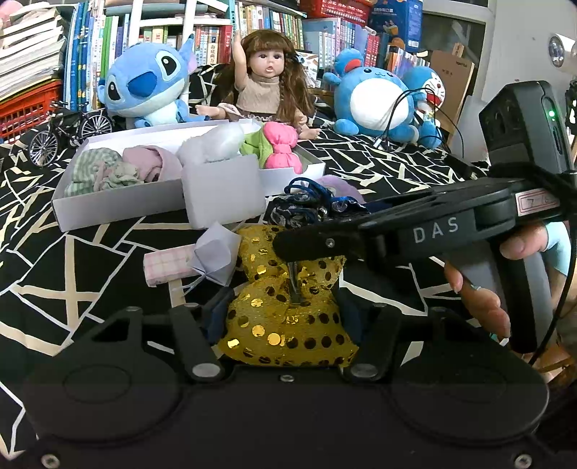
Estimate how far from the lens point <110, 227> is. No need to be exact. about 0.21 meters
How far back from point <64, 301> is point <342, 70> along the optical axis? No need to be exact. about 0.44 meters
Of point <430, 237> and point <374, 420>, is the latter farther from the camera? no
